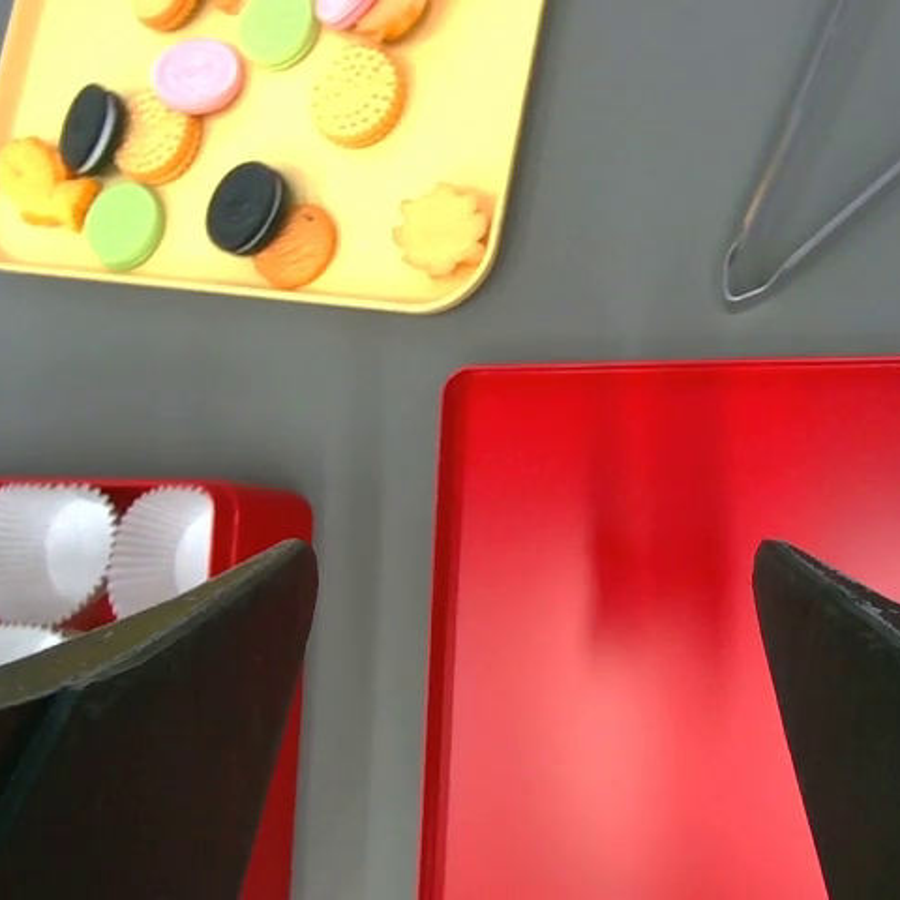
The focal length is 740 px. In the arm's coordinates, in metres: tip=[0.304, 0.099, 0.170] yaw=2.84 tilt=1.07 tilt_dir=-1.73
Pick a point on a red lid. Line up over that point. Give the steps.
Red lid: at (702, 563)
Where the gripper would land: (631, 574)
Gap right in the image ≈ 0.028 m
Gap up in the image ≈ 0.004 m
Image right, in the arm's axes = (cos(yaw), sin(yaw)) = (cos(2.84), sin(2.84)) = (-0.955, 0.297)
Image up, in the arm's axes = (-sin(yaw), cos(yaw)) = (-0.297, -0.955)
Move = gap right × image right + gap up × image up = 0.028 × (-0.955, 0.297) + 0.004 × (-0.297, -0.955) = (-0.028, 0.004) m
Target = tip + move = (0.304, 0.099) + (-0.028, 0.004) = (0.276, 0.103) m
Distance to move = √((-0.028)² + 0.004²) = 0.028 m
Already lined up (within 0.02 m)? 0.028 ≥ 0.02, so no
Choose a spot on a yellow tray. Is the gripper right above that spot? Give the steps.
Yellow tray: at (495, 113)
Where the gripper would land: (631, 574)
Gap right in the image ≈ -0.057 m
Gap up in the image ≈ 0.207 m
Image right, in the arm's axes = (cos(yaw), sin(yaw)) = (cos(2.84), sin(2.84)) = (-0.955, 0.297)
Image up, in the arm's axes = (-sin(yaw), cos(yaw)) = (-0.297, -0.955)
Move = gap right × image right + gap up × image up = -0.057 × (-0.955, 0.297) + 0.207 × (-0.297, -0.955) = (-0.007, -0.215) m
Target = tip + move = (0.304, 0.099) + (-0.007, -0.215) = (0.297, -0.116) m
Distance to move = √((-0.007)² + (-0.215)²) = 0.215 m
Lined up (within 0.02 m)? 0.215 ≥ 0.02, so no
